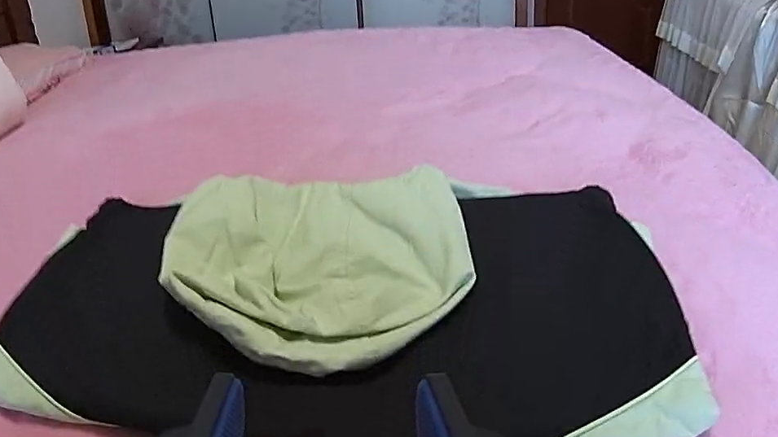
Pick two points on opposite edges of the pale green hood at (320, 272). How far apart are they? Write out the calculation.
Real size ≈ 23.3 cm
Endpoints: (160, 281), (472, 265)
Size in pixels = √((472 - 160)² + (281 - 265)²) = 312 px
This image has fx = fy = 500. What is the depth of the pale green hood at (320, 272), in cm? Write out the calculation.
Depth = focal length × real size / size in pixels = 500 × 23.3 / 312 = 37.3 cm
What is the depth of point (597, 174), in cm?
53.3
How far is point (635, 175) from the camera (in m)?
0.523
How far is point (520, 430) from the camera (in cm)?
26.2
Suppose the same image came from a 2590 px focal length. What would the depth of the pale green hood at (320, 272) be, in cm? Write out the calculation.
Depth = focal length × real size / size in pixels = 2590 × 23.3 / 312 = 193.4 cm
